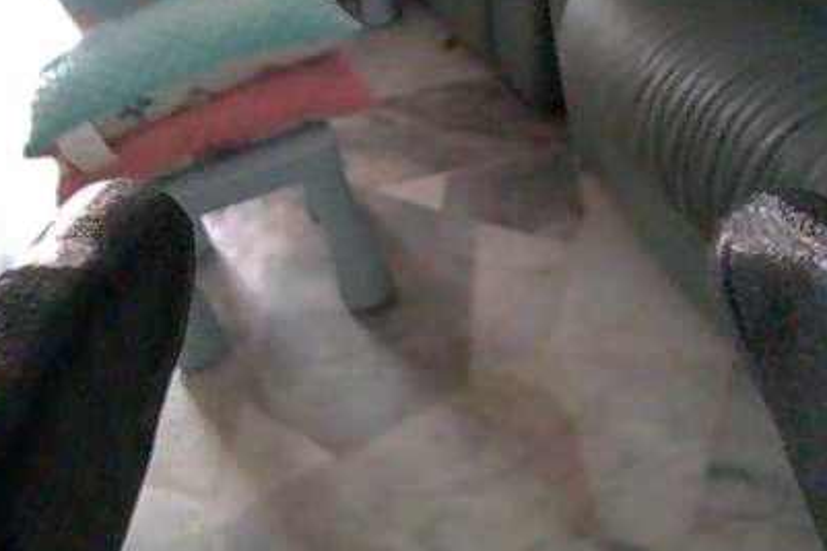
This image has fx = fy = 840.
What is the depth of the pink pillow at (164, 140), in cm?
105.7
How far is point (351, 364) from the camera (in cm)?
117.7
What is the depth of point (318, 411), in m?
1.118
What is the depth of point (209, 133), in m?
1.076
